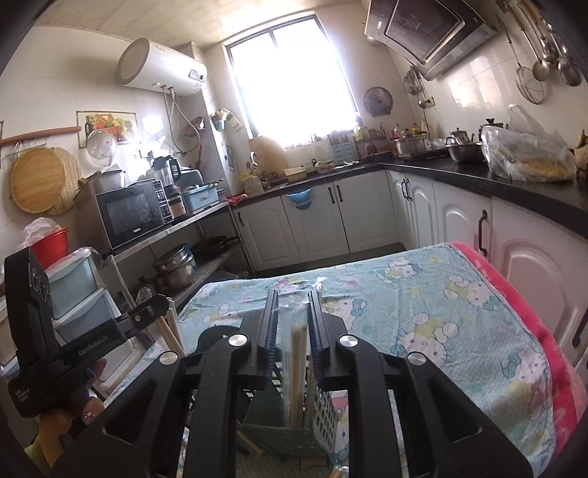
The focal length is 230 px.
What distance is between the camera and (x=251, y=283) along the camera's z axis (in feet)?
2.137

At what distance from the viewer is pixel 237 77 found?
2.007m

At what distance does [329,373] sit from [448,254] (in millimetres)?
532

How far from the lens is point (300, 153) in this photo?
2.093 metres

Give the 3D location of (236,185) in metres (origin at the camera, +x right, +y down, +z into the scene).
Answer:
(-0.554, -0.562, 2.150)

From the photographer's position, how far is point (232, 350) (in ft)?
0.228

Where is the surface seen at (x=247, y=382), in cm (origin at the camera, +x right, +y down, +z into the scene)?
(-1.5, 4.7, 6.4)

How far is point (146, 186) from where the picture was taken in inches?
39.33

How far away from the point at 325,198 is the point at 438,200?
99.0 cm

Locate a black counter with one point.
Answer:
(533,187)

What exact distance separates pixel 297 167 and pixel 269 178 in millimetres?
297

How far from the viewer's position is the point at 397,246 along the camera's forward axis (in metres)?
1.631

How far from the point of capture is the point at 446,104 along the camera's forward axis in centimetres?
107.9

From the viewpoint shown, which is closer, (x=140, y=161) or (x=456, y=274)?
(x=456, y=274)

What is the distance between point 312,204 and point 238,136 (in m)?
1.174

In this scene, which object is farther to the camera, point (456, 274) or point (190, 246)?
point (190, 246)

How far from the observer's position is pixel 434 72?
3.053ft

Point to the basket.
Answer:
(325, 414)

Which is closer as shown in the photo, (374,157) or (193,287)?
(193,287)
